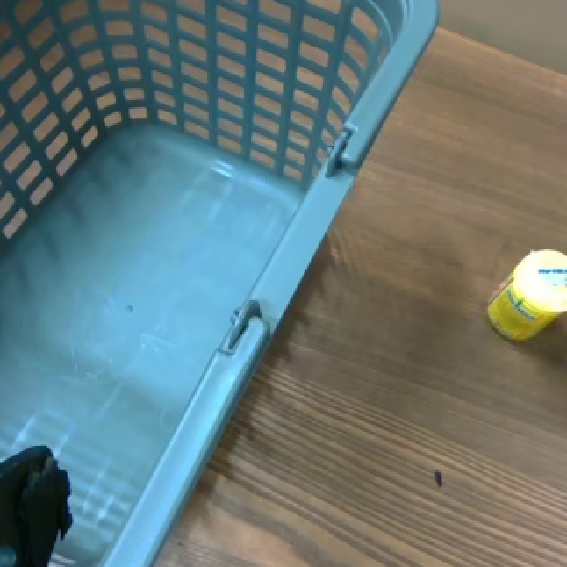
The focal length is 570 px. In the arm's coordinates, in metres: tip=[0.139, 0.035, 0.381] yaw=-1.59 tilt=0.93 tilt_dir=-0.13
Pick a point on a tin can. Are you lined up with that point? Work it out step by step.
Tin can: pixel (538, 292)
Going straight down, the gripper lands at: (275, 543)
Offset right in the image ≈ 0.205 m
Offset up in the image ≈ 0.192 m
Image right, in the arm's axes = (cos(yaw), sin(yaw)) = (cos(-1.59), sin(-1.59)) = (-0.019, -1.000)
Image up, in the arm's axes = (-sin(yaw), cos(yaw)) = (1.000, -0.019)
Move = offset right · image right + offset up · image up = 0.205 · (-0.019, -1.000) + 0.192 · (1.000, -0.019) = (0.188, -0.209) m
Goal = tip + move = (0.139, 0.035) + (0.188, -0.209) = (0.327, -0.174) m
Length of the move = √(0.188² + (-0.209)²) = 0.281 m
Lined up (within 0.02 m)? 0.281 ≥ 0.02, so no
